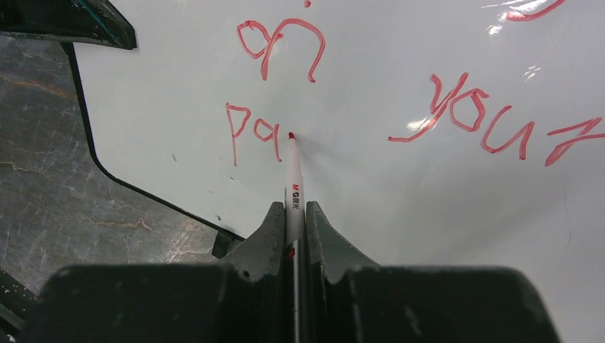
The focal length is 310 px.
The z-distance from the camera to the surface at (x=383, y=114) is 6.4 in.
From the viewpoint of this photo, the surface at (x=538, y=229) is 6.8 in away.
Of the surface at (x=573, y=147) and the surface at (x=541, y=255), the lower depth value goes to the surface at (x=573, y=147).
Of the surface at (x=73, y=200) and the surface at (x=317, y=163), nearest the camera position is the surface at (x=317, y=163).
